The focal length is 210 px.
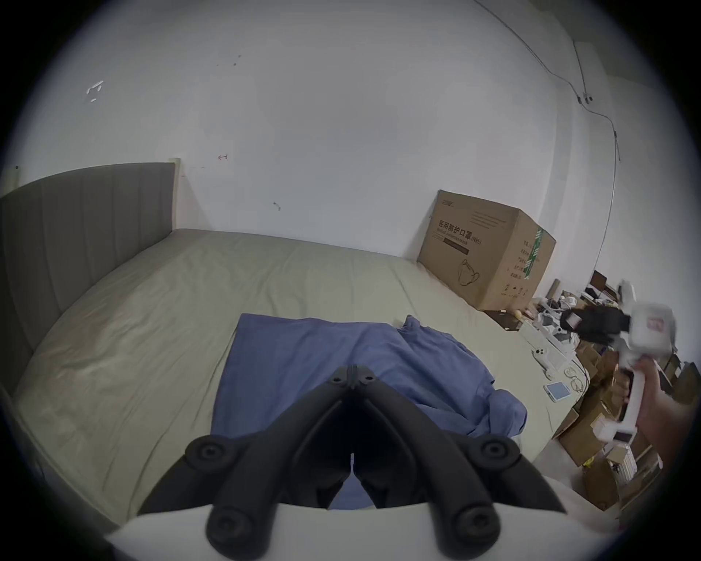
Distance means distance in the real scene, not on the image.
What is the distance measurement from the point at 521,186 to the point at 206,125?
2.298 m

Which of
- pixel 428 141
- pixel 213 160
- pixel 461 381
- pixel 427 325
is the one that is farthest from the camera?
pixel 428 141

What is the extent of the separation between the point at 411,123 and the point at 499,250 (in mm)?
845

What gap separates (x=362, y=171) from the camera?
1.019m

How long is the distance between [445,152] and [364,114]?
1.823 ft

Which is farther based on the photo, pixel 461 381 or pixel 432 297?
pixel 432 297

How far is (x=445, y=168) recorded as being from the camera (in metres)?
1.107

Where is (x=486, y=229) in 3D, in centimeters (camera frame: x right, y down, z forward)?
(64.2, -24.4, 83.0)

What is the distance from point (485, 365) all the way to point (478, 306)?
17.15 inches

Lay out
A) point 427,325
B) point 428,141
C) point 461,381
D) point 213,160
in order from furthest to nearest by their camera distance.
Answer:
point 428,141 > point 213,160 > point 427,325 > point 461,381

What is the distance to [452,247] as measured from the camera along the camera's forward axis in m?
1.056

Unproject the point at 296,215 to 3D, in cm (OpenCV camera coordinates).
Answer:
(-29.0, -35.1, 104.3)

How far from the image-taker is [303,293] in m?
0.601

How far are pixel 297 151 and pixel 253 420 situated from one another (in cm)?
108.8

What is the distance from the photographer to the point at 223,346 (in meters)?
0.345

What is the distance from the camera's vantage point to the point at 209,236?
848mm

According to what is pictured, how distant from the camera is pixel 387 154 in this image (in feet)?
3.285

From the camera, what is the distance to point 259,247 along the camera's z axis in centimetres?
85.9

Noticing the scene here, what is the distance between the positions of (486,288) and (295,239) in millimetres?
996

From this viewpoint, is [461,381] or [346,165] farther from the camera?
[346,165]

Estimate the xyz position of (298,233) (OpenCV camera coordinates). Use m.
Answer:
(-0.288, -0.261, 1.091)

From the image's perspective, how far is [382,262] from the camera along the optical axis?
3.557 feet

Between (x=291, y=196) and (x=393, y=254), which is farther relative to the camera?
(x=393, y=254)
